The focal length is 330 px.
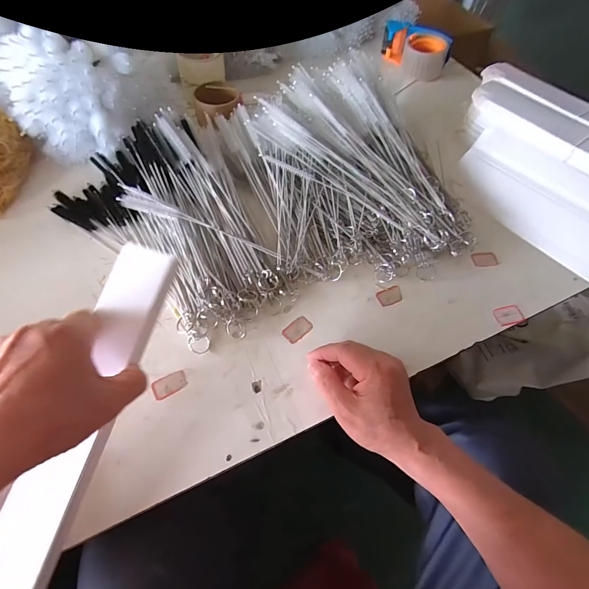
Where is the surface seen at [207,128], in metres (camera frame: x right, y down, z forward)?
(-0.130, -0.249, 0.498)

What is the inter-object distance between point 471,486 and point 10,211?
650mm

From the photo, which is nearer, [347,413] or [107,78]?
[347,413]

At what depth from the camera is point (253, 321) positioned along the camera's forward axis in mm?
409

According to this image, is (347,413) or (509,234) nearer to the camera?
(347,413)

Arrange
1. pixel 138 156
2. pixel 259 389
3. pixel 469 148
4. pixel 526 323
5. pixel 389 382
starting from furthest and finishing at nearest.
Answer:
pixel 526 323, pixel 469 148, pixel 138 156, pixel 259 389, pixel 389 382

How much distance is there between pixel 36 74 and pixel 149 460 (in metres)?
0.48

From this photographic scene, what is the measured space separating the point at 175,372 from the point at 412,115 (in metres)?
0.62

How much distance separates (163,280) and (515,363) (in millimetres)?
914

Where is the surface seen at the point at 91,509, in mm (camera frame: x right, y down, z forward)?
(-180, 191, 294)

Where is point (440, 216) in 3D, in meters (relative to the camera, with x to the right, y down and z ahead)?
(0.201, -0.107, 0.456)

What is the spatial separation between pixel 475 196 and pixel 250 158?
1.136 ft

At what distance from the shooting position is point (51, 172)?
50.8cm

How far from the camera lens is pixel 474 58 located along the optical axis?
111.7 centimetres

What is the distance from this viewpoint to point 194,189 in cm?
45.6

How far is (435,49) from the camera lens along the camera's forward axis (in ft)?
2.24

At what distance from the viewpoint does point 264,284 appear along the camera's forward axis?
0.42 metres

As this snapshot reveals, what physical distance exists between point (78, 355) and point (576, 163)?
65.8 centimetres

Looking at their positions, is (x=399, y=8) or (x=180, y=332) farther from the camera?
(x=399, y=8)

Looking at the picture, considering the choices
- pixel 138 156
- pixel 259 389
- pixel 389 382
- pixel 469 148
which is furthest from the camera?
pixel 469 148

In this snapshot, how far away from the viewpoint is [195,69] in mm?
586

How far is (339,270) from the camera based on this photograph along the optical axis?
434mm

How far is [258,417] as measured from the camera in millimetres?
353
